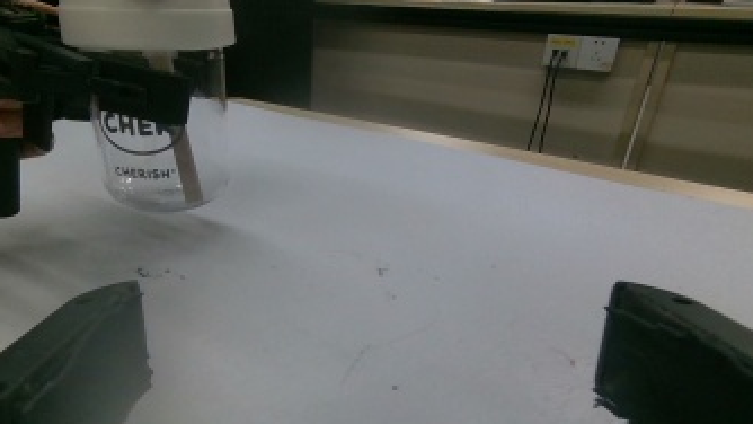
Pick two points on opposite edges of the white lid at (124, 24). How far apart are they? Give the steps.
Actual span ≈ 7.7 cm
Edges: (61, 24), (233, 24)
Apparent span = 233 - 61 = 172 px
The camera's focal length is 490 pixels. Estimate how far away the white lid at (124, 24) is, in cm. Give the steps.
Distance = focal length · actual span / apparent span = 490 · 7.7 / 172 = 21.9 cm
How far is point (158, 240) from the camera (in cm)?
30.3
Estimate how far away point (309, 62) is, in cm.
138.5
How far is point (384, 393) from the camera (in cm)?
19.1
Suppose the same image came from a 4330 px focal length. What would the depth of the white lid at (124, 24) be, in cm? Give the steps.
Distance = focal length · actual span / apparent span = 4330 · 7.7 / 172 = 193.8 cm
